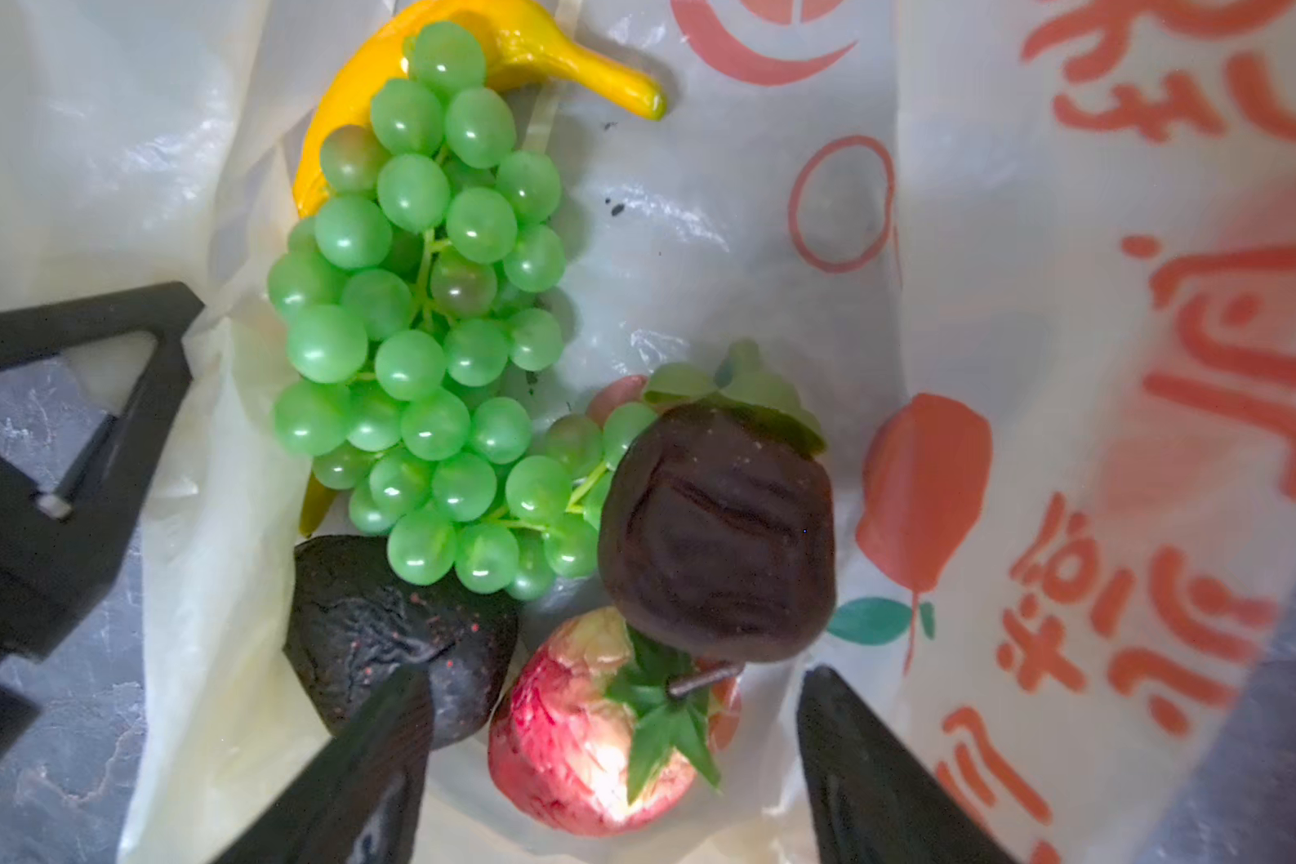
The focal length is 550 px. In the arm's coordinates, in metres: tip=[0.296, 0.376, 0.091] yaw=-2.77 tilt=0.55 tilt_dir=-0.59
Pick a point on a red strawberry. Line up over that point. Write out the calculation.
Red strawberry: pixel (581, 742)
Going straight down, the gripper lands at: (653, 615)
Error right in the picture ≈ -0.018 m
Error up in the picture ≈ -0.034 m
Picture right, in the arm's axes = (cos(yaw), sin(yaw)) = (cos(-2.77), sin(-2.77)) = (-0.932, -0.363)
Picture up, in the arm's axes = (-sin(yaw), cos(yaw)) = (0.363, -0.932)
Move = error right · picture right + error up · picture up = -0.018 · (-0.932, -0.363) + (-0.034) · (0.363, -0.932) = (0.004, 0.038) m
Target = tip + move = (0.296, 0.376) + (0.004, 0.038) = (0.300, 0.414) m
Distance to move = √(0.004² + 0.038²) = 0.038 m
Lined up before the move (within 0.02 m)? 0.038 ≥ 0.02, so no
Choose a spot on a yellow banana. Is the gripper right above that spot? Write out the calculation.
Yellow banana: pixel (512, 46)
Going straight down, the gripper lands at: (653, 615)
Error right in the picture ≈ -0.047 m
Error up in the picture ≈ 0.138 m
Picture right, in the arm's axes = (cos(yaw), sin(yaw)) = (cos(-2.77), sin(-2.77)) = (-0.932, -0.363)
Picture up, in the arm's axes = (-sin(yaw), cos(yaw)) = (0.363, -0.932)
Move = error right · picture right + error up · picture up = -0.047 · (-0.932, -0.363) + 0.138 · (0.363, -0.932) = (0.094, -0.112) m
Target = tip + move = (0.296, 0.376) + (0.094, -0.112) = (0.390, 0.264) m
Distance to move = √(0.094² + (-0.112)²) = 0.146 m
Lined up (within 0.02 m)? 0.146 ≥ 0.02, so no
